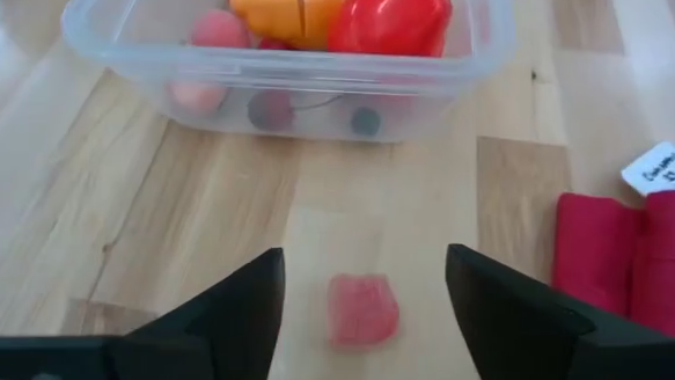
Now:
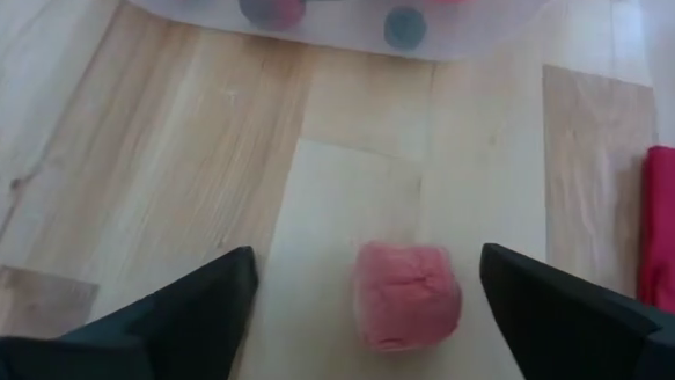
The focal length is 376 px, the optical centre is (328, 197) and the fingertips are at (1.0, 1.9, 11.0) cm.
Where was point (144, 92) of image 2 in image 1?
[186, 180]
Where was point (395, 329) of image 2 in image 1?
[353, 332]
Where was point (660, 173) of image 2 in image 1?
[566, 213]
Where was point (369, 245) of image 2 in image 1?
[339, 275]
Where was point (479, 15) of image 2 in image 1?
[418, 109]
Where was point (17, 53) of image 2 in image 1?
[106, 161]
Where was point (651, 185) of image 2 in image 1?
[559, 222]
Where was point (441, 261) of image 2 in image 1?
[383, 284]
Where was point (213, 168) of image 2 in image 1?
[232, 230]
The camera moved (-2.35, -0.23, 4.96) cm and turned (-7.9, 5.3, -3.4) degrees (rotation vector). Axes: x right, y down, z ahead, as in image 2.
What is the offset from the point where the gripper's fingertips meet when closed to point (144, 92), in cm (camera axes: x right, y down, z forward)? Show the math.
Same point in image 1: (186, 180)
Lens distortion: small
Without the rotation = (186, 180) rotated by (7.9, -5.3, 3.4) degrees = (145, 116)
Disparity in y = 116 - 92 = 24 px
Pixels from centre = 116 - 197 = -81 px
Depth = (focal length × move down - pixels from centre × move ahead) / disparity = (376 × (-0.23) - (-81) × 4.96) / 24 = (-86.48 - (-401.76)) / 24 = 315.28 / 24 = 13.1 cm
Right of the camera = (x - centre x) × depth / focal length = (144 - 328) × 13.1 / 376 = -6.4 cm
Down from the camera = (y - centre y) × depth / focal length = (92 - 197) × 13.1 / 376 = -3.7 cm
Offset = (right, down, depth) - fingertips = (-6.4, -3.7, 13.1) - (1.0, 1.9, 11.0) = (-7.4, -5.6, 2.1) cm
Would the fingertips close on that exact spot? no
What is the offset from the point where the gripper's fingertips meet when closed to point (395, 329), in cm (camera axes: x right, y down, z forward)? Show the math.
Same point in image 1: (353, 332)
Lens distortion: small
Without the rotation = (353, 332) rotated by (7.9, -5.3, 3.4) degrees = (312, 276)
Disparity in x = 312 - 395 = -83 px
Pixels from centre = 312 - 328 = -16 px
Depth = (focal length × move right - pixels from centre × move ahead) / disparity = (376 × (-2.35) - (-16) × 4.96) / (-83) = (-883.6 - (-79.36)) / (-83) = -804.24 / (-83) = 9.7 cm
Right of the camera = (x - centre x) × depth / focal length = (395 - 328) × 9.7 / 376 = 1.7 cm
Down from the camera = (y - centre y) × depth / focal length = (329 - 197) × 9.7 / 376 = 3.4 cm
Offset = (right, down, depth) - fingertips = (1.7, 3.4, 9.7) - (1.0, 1.9, 11.0) = (0.7, 1.5, -1.3) cm
Would the fingertips close on that exact spot? maybe
